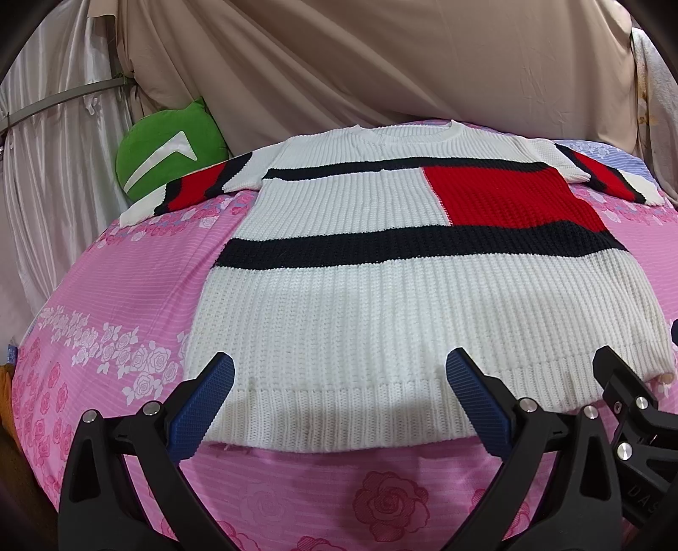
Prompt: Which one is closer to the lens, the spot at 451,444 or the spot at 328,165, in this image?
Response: the spot at 451,444

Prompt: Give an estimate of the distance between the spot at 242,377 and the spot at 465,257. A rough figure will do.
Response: 178 mm

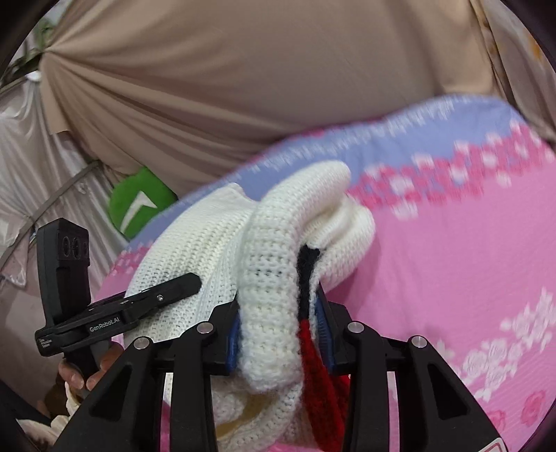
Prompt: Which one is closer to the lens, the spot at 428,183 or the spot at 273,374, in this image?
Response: the spot at 273,374

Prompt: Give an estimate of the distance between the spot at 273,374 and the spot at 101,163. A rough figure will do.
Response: 1159 mm

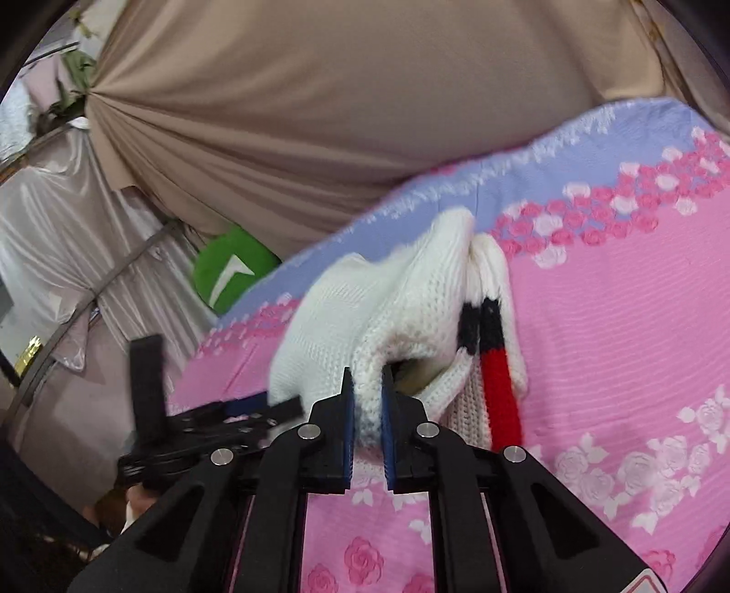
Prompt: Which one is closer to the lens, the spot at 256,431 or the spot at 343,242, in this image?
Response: the spot at 256,431

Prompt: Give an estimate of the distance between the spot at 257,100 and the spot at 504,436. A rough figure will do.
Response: 690 mm

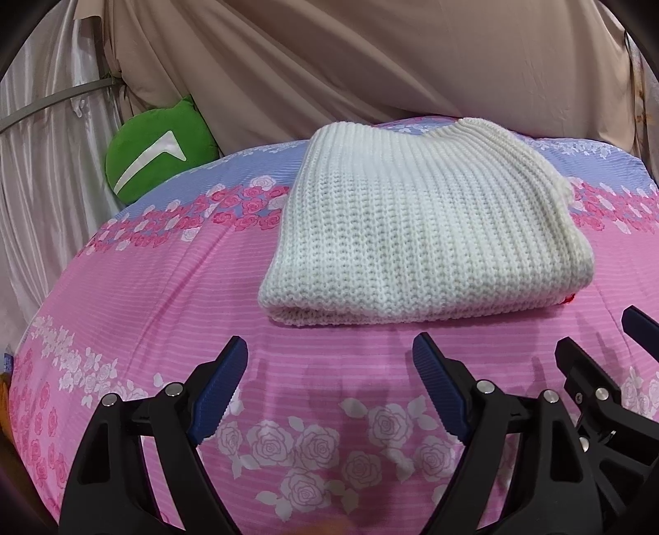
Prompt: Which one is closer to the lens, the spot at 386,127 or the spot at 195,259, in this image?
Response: the spot at 195,259

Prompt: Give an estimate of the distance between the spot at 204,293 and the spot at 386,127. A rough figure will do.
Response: 404 mm

